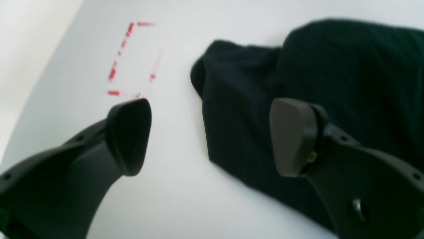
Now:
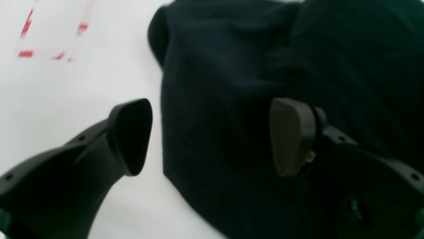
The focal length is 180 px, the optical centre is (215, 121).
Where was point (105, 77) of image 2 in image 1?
[166, 108]
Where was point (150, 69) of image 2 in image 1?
[196, 103]
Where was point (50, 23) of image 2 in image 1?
[130, 74]
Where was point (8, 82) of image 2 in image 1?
[101, 110]
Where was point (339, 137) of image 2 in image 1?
on the gripper
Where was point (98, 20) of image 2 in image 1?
[162, 72]
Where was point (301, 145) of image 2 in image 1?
on the gripper
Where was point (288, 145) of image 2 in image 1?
on the gripper
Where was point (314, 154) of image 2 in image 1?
on the gripper
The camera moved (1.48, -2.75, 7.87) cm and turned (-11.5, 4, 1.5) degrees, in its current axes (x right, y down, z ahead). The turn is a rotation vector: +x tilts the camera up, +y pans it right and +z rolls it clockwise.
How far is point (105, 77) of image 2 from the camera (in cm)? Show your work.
Same point in image 1: (166, 108)
Lens distortion: small
Corrected for the turn = (166, 108) rotated by (11.5, -4, -1.5) degrees = (149, 71)
Parallax in x = 149 − 105 = 44 px
Pixels from centre = 149 − 215 = -66 px
Depth = (focal length × move right − pixels from centre × move ahead) ÷ parallax = (180 × 1.48 − (-66) × 7.87) ÷ 44 = (266.4 − (-519.42)) ÷ 44 = 785.82 ÷ 44 = 17.9 cm
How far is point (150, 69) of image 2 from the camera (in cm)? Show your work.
Same point in image 1: (196, 103)
Lens distortion: small
Corrected for the turn = (196, 103) rotated by (11.5, -4, -1.5) degrees = (181, 66)
Parallax in x = 181 − 150 = 31 px
Pixels from centre = 181 − 215 = -34 px
Depth = (focal length × move right − pixels from centre × move ahead) ÷ parallax = (180 × 1.48 − (-34) × 7.87) ÷ 31 = (266.4 − (-267.58)) ÷ 31 = 533.98 ÷ 31 = 17.2 cm
